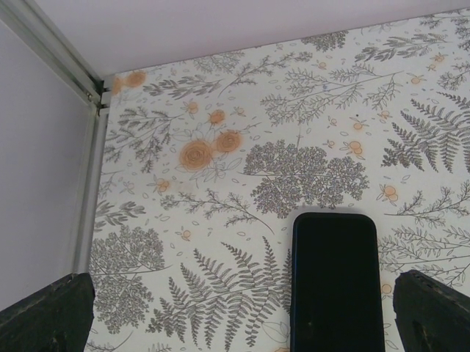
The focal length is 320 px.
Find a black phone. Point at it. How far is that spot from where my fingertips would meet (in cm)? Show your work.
Where the fingertips would meet: pixel (242, 290), depth ~ 9.5 cm
Black phone: pixel (335, 284), depth ~ 27.9 cm
Ahead = object depth - fingertip depth = 27.9 - 9.5 = 18.4 cm
Right of the fingertips ~ 8.5 cm
Down from the fingertips ~ 6.2 cm
Straight-line distance = sqrt(ahead**2 + right**2 + down**2) = sqrt(18.4**2 + 8.5**2 + 6.2**2) = 21.2 cm
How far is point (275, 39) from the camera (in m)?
0.42
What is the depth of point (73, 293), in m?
0.09
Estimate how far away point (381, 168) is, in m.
0.33
